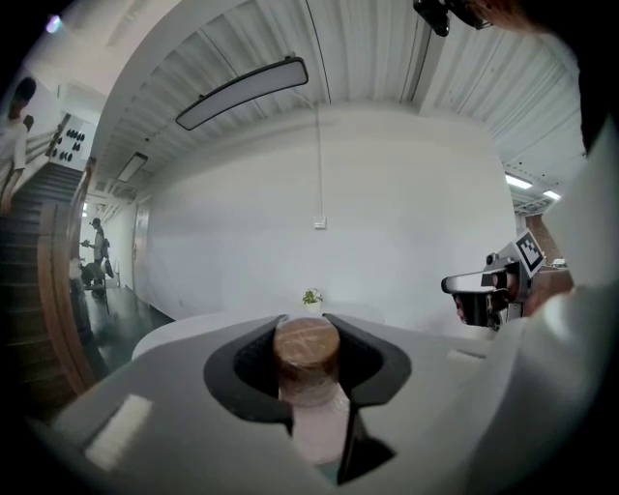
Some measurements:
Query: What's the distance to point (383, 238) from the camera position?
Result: 100.7 centimetres
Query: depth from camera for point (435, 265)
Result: 88.7 centimetres
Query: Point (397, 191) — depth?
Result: 99.6 centimetres
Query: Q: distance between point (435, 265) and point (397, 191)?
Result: 63.4 centimetres
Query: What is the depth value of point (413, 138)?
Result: 97.1 centimetres
